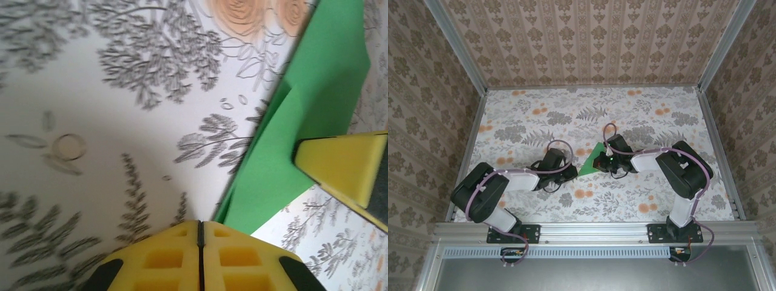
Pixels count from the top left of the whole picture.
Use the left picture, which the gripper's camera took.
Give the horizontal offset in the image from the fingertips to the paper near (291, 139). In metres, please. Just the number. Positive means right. 0.050
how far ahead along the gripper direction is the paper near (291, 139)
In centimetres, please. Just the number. 4.8
